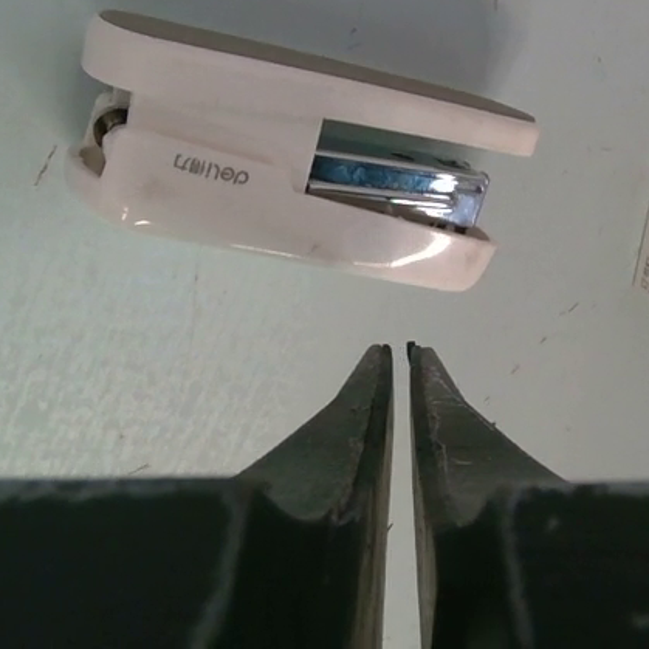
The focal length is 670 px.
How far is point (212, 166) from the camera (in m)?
0.127
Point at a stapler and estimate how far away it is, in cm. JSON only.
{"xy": [264, 149], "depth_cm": 13.0}
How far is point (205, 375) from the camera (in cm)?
18.1
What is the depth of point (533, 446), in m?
0.278
